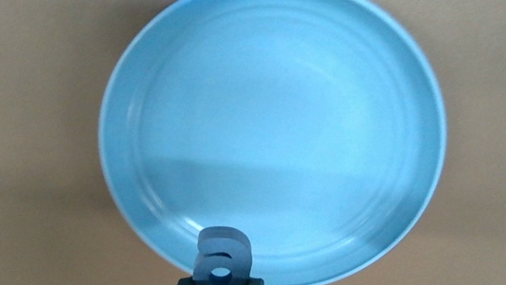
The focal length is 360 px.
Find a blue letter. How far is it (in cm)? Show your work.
Pixel: (221, 262)
Endpoints: (196, 259), (250, 267)
Size in pixels = √((250 - 196)² + (267 - 259)²) = 55 px
Physical size ≈ 2.3 cm
Depth = focal length × physical size / size in pixels = 360 × 2.3 / 55 = 15.1 cm
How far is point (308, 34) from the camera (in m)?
0.193
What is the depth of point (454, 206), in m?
0.241
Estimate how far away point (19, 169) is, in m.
0.252
